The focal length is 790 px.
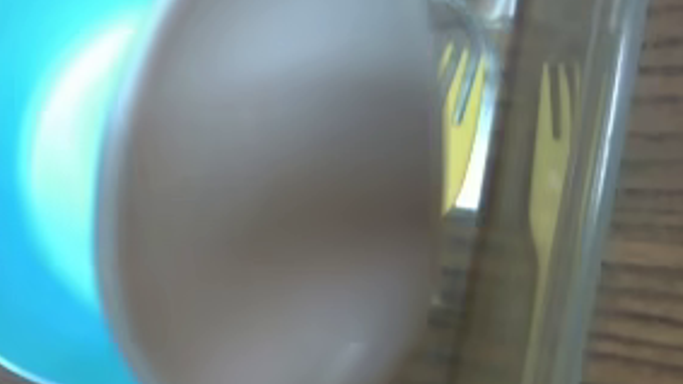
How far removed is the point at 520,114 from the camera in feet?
0.773

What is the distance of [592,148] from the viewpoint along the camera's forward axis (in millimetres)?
145

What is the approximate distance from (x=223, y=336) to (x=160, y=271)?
0.011 meters

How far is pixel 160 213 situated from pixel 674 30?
19.1cm

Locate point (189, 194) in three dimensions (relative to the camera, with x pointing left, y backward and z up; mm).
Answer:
(17, -88, 0)

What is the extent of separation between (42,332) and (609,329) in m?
0.156

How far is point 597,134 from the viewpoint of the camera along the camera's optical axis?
14.4 cm

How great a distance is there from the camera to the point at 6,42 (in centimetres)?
20.2

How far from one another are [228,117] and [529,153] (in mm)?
161

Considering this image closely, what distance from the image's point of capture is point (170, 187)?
0.290 feet

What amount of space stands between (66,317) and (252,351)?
0.127 metres

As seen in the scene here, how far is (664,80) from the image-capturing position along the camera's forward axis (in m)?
0.233

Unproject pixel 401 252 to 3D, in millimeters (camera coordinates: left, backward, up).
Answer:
(-7, -91, -7)

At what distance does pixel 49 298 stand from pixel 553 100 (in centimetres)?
15.3

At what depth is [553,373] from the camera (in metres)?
0.137

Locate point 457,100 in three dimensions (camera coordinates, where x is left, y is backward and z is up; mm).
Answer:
(-33, -237, 27)

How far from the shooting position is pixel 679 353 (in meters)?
0.227

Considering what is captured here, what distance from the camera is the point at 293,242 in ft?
0.293
